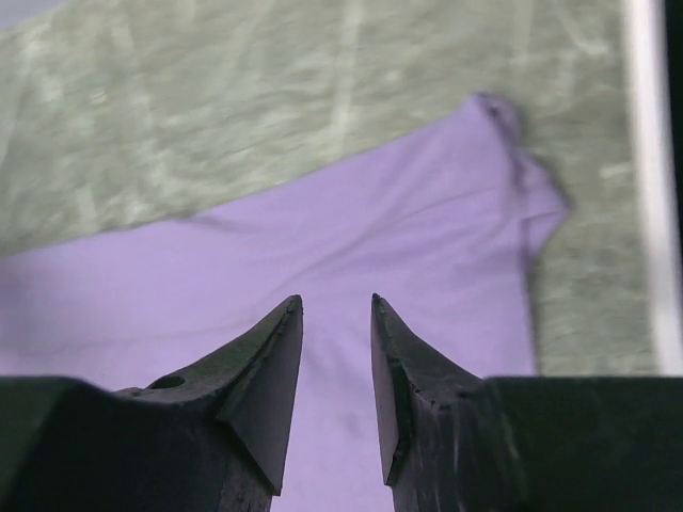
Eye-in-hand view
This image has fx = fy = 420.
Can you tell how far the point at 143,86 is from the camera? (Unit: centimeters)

Roughly 36.2 centimeters from the viewpoint.

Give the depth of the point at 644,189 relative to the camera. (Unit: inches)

Around 9.4 inches.

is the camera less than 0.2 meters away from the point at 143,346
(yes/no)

No.

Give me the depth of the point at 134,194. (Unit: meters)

That's 0.381 meters.

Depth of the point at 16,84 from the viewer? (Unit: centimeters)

Around 42.1 centimeters.

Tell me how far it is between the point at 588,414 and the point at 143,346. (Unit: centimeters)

Close to 43.1 centimeters.

